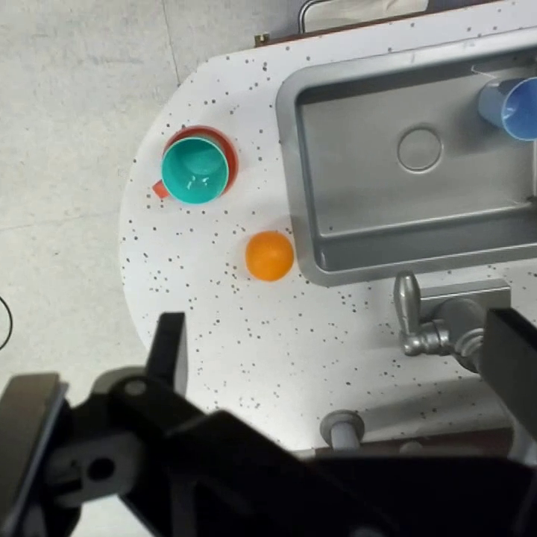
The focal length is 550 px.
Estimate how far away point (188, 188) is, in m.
0.39
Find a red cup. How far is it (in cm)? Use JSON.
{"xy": [200, 131], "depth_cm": 40.4}
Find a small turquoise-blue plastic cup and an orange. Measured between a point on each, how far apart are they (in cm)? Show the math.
Small turquoise-blue plastic cup: pixel (521, 103), depth ≈ 42.6 cm
Orange: pixel (269, 252), depth ≈ 44.0 cm
Offset across the image ≈ 22.7 cm
Depth offset = 44.0 − 42.6 = 1.4 cm
Distance = √(offset across the image² + depth offset²) = √(22.7² + 1.4²) = 22.7 cm
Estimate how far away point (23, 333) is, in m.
1.16
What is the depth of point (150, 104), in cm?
96.1
